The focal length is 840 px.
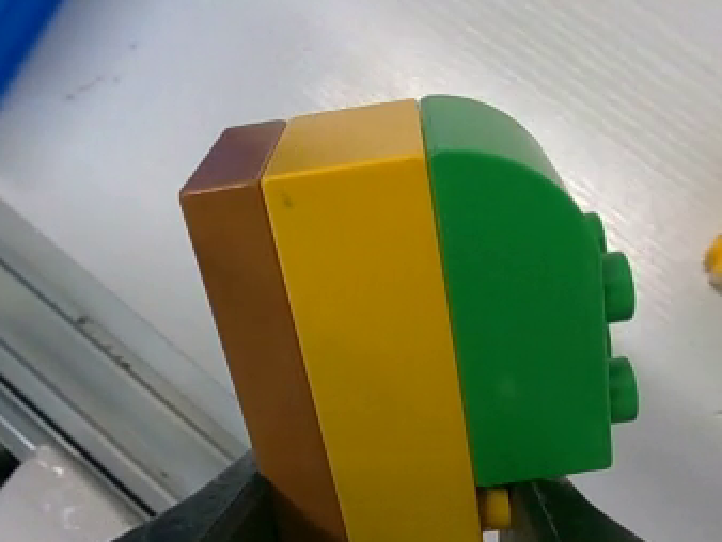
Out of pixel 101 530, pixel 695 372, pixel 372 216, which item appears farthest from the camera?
pixel 101 530

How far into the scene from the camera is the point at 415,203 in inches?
3.82

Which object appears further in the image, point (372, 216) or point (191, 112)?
point (191, 112)

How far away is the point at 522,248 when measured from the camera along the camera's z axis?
9.9 centimetres

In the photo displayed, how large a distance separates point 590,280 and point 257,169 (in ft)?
0.137

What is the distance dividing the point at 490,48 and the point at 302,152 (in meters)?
0.235

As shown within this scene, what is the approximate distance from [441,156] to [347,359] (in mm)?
28

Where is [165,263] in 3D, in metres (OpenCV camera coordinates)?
(-0.080, -0.003, 0.356)

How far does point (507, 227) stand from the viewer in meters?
0.098

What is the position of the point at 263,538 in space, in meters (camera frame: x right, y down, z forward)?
(-0.013, 0.036, 0.112)

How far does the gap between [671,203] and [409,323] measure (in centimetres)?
21.8

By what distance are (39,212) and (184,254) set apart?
7.5cm

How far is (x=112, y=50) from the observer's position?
0.377 meters

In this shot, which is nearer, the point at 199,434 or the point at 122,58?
the point at 199,434

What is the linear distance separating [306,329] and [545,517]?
37 mm

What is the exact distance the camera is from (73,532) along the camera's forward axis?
0.349 meters

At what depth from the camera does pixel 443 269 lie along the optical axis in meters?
0.100

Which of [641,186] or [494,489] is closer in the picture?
[494,489]

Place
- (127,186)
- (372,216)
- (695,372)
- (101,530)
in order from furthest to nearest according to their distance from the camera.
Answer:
(127,186) → (101,530) → (695,372) → (372,216)

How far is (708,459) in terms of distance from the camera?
277 millimetres

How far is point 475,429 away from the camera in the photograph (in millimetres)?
109

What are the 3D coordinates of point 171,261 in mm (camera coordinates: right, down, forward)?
(-77, -3, 355)

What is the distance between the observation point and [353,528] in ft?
0.379
